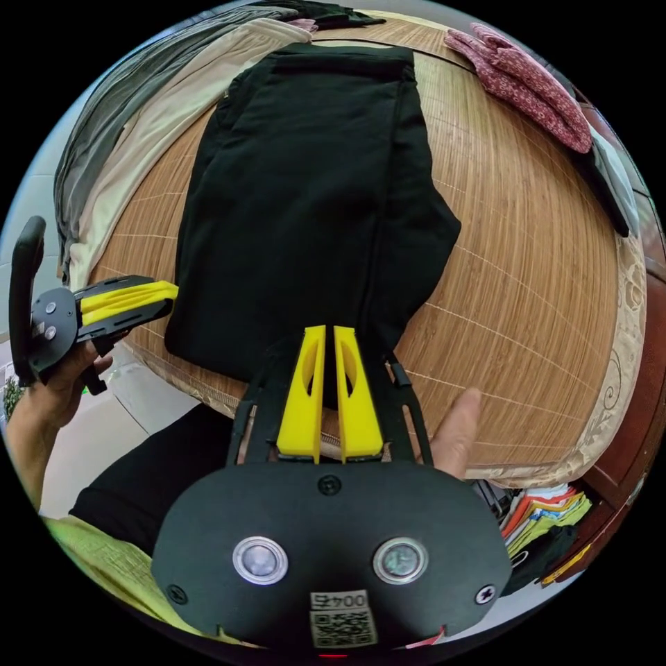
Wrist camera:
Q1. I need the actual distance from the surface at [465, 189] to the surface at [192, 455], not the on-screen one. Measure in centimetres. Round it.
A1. ~49 centimetres

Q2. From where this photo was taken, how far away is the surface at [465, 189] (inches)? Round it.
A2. ~5 inches

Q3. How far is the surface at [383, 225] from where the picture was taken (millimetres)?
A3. ~129 millimetres

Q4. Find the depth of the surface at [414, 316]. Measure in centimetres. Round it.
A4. ~15 centimetres

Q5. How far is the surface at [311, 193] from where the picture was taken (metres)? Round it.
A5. ~0.13 metres

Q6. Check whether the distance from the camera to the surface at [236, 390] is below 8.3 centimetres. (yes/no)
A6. no

